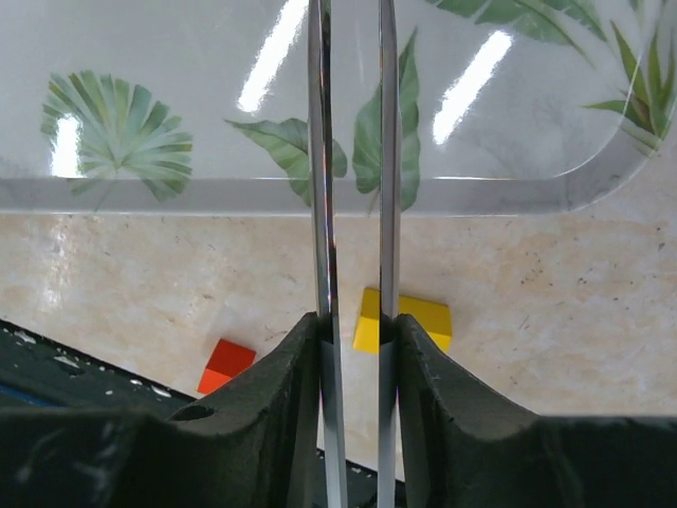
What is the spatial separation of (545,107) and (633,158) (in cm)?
4.2

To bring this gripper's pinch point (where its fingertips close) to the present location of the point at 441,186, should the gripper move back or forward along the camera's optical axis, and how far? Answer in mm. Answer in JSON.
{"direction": "forward", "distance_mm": 61}

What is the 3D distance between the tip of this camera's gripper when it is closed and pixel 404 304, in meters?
0.107

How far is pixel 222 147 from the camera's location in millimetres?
217

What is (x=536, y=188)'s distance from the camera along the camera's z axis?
0.665 feet

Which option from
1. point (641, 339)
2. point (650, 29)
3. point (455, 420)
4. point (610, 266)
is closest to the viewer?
point (455, 420)

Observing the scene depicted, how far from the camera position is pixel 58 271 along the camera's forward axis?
11.16 inches

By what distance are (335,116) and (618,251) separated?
157 mm

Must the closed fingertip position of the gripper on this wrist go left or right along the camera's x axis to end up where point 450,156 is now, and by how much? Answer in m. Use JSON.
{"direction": "right", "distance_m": 0.043}

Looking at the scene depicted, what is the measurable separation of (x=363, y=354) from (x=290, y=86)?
16.6cm

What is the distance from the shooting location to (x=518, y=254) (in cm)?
23.3

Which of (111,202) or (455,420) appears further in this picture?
(111,202)

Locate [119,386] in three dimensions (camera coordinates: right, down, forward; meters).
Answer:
(-0.155, 0.094, 0.334)

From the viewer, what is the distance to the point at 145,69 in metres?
0.200

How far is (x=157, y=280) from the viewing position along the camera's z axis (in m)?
0.276

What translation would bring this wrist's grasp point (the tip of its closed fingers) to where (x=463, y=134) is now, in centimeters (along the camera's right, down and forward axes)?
(4.8, -7.4, 4.9)

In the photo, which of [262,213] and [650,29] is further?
[262,213]

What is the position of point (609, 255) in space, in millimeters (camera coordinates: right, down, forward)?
(140, 1, 225)

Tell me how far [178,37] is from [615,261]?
231 mm

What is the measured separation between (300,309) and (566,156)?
165mm

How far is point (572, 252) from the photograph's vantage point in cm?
22.7

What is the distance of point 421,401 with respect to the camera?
0.081 m

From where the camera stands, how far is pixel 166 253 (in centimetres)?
26.4

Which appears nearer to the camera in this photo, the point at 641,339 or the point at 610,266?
the point at 610,266

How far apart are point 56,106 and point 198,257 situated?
3.81 inches

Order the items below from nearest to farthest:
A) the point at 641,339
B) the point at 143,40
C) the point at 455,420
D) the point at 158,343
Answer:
the point at 455,420, the point at 143,40, the point at 641,339, the point at 158,343

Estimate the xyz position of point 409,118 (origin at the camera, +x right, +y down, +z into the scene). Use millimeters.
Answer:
(31, -59, 197)
